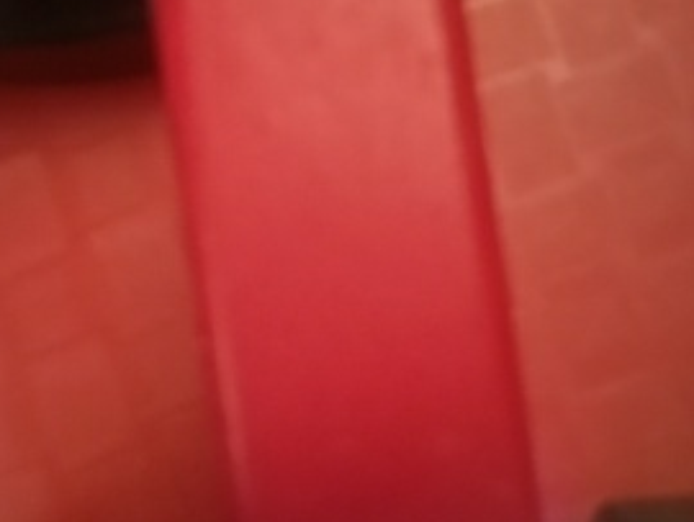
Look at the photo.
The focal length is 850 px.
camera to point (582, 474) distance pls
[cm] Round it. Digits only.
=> 6
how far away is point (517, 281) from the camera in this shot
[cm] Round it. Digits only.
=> 7
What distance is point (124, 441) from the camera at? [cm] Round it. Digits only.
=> 7
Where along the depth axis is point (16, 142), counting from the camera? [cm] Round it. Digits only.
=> 7
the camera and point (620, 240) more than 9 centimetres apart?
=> Nope.
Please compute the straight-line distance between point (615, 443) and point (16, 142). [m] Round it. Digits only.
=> 0.05
